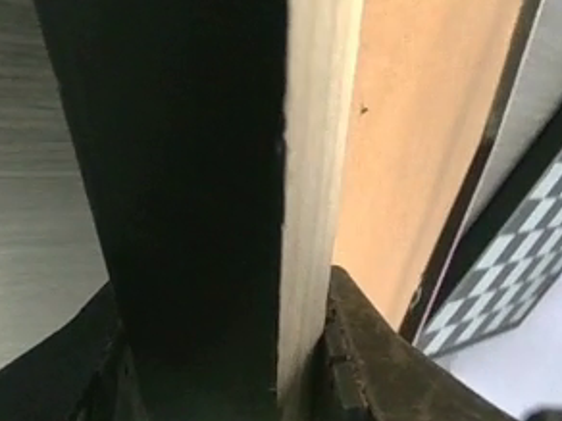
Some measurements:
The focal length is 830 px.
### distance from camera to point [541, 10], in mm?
Measured from the camera, point [541, 10] is 486 mm away.

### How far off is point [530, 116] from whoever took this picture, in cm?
Along the camera's viewing axis, point [530, 116] is 59.7 cm out.

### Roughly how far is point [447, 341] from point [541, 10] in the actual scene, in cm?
The distance from point [447, 341] to point [541, 10] is 38.0 cm.

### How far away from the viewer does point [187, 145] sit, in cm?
Point [187, 145] sits 7.5 cm from the camera.

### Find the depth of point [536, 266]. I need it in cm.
From where the picture was taken, point [536, 266] is about 82.9 cm away.

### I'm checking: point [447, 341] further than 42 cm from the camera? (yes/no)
Yes.

